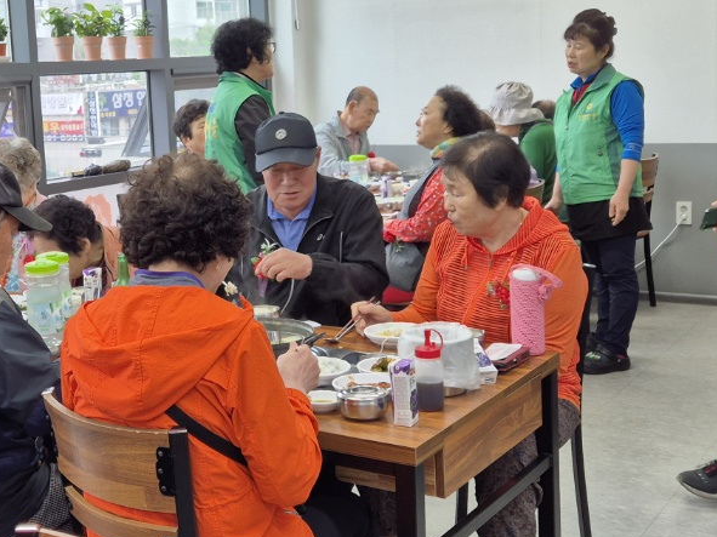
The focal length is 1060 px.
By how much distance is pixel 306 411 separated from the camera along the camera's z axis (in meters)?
1.96

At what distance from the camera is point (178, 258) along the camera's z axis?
1.95m

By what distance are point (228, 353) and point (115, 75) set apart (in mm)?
4739

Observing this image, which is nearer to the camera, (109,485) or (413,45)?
(109,485)

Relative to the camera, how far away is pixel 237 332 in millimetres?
1801

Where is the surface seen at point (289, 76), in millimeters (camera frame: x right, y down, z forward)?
(-505, -1376, 7590)

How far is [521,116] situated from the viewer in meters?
5.44

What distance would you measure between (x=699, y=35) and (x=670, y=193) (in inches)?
36.2

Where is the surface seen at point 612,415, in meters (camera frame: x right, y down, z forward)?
(0.99, 0.58, 4.52)

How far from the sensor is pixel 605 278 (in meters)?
5.29

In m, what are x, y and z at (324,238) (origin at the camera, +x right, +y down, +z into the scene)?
(-0.11, -0.09, 3.16)

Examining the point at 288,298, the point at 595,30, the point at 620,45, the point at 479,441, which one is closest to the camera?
the point at 479,441

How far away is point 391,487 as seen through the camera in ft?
6.85

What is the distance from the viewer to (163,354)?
1.78 metres

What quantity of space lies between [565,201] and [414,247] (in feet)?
4.17

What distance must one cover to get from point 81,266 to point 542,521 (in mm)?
1518

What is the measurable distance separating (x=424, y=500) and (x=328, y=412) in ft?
0.82

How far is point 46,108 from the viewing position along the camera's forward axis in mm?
5646

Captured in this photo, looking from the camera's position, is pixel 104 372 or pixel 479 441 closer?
pixel 104 372

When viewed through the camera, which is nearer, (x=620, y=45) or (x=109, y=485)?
(x=109, y=485)

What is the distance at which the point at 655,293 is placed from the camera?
22.0 ft

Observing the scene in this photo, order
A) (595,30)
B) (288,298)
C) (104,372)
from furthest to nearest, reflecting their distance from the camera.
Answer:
(595,30), (288,298), (104,372)

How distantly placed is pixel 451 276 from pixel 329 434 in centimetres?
84
